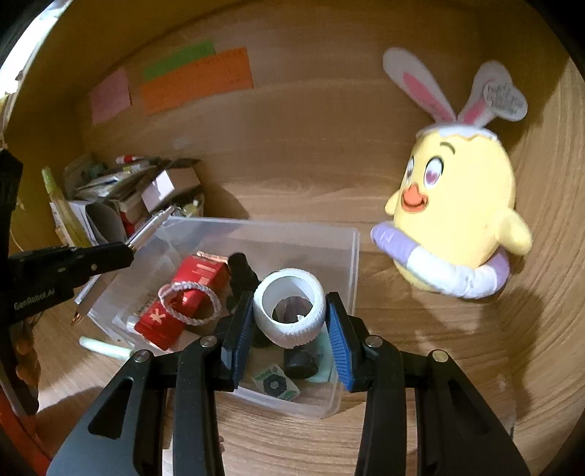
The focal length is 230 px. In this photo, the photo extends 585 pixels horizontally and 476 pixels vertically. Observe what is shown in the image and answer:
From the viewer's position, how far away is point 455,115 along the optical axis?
165 millimetres

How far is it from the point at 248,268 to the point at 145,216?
0.283 metres

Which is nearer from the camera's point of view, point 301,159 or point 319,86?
point 319,86

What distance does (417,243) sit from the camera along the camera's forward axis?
0.561ft

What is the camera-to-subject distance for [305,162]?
30.2cm

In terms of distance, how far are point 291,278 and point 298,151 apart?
22.7 cm

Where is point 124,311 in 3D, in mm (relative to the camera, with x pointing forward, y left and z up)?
(213, 199, -83)

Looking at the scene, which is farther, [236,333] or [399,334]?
[399,334]

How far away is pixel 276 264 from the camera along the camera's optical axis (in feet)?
0.857

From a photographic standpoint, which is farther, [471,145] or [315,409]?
[471,145]

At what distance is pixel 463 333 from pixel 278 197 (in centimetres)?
31.1

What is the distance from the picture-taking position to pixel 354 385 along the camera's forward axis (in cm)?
6.3

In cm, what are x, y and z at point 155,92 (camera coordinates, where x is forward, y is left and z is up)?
(26.2, 21.9, 24.9)

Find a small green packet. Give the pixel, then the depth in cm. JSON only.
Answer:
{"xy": [273, 382], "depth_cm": 15.6}

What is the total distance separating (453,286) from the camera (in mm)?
139

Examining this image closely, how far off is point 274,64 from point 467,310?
14.86 inches

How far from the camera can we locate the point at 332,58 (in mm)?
204

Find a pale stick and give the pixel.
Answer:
(104,348)

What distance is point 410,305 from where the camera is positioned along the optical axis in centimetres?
21.3

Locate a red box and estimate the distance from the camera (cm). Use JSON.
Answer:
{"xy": [191, 289], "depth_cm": 22.8}
